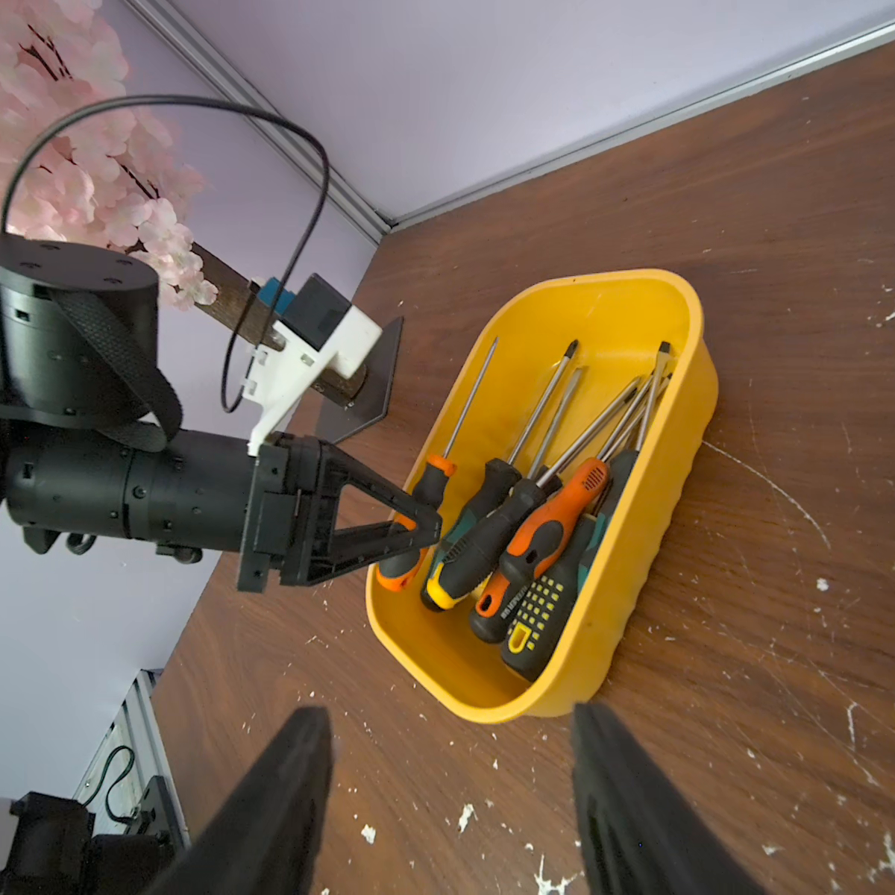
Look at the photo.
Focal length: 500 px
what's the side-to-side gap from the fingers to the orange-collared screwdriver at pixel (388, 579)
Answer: Left by 1.1 in
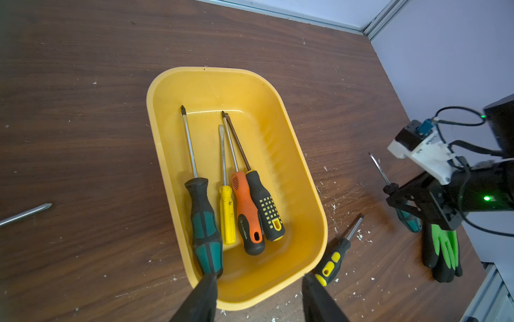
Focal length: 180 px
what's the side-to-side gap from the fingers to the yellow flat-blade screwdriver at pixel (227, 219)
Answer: Left by 1.4 in
